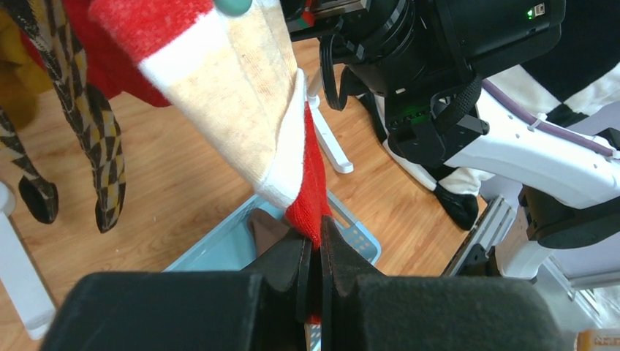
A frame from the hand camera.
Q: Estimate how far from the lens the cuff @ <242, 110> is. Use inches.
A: 3.3
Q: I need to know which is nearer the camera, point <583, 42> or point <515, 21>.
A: point <515, 21>
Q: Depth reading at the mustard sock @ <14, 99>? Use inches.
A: 18.4
